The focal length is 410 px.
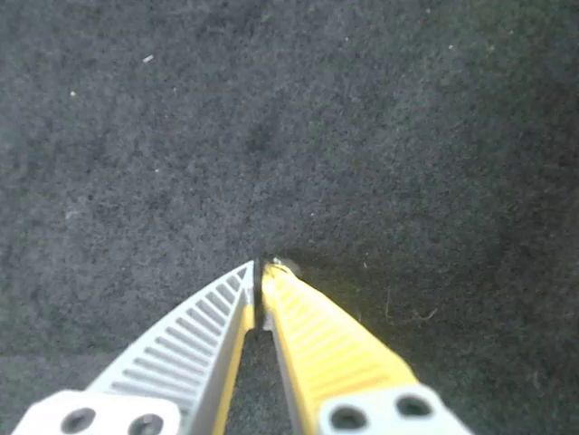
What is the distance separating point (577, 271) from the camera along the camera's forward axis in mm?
121

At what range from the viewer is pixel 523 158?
0.116 metres

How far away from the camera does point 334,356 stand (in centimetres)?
8.6

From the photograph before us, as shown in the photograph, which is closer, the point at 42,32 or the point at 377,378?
the point at 377,378

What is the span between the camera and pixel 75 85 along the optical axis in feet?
0.396

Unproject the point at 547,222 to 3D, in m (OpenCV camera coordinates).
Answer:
(0.077, 0.003, 0.119)

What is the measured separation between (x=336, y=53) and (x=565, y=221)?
8.2 centimetres

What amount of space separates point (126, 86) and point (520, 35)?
11.0cm

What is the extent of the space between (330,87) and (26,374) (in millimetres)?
133

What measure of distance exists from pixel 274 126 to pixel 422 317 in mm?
72

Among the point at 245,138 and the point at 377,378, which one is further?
the point at 245,138

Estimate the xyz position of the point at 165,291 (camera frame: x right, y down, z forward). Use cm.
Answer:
(-3.6, 2.5, 12.8)

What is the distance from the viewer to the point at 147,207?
0.408 feet

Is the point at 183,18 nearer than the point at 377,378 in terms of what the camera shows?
No

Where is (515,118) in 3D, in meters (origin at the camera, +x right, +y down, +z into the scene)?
(0.065, -0.026, 0.115)

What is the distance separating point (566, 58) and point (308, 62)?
0.230ft

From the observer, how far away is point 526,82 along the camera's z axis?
0.113m

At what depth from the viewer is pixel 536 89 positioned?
113 mm

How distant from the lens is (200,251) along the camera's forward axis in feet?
0.411

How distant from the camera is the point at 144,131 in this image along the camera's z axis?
0.121 m

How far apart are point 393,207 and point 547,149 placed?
1.77 inches
